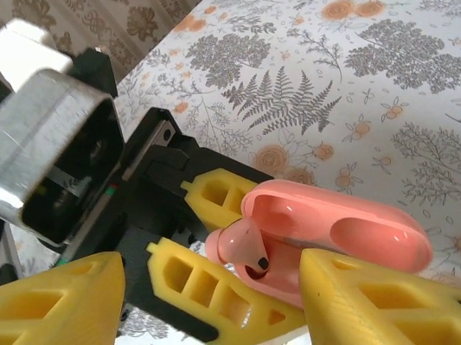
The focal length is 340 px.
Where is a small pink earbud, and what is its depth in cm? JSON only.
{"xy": [236, 245], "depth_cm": 11.5}
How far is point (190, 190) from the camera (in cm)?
14.0
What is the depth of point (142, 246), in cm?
12.7
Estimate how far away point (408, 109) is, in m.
0.327
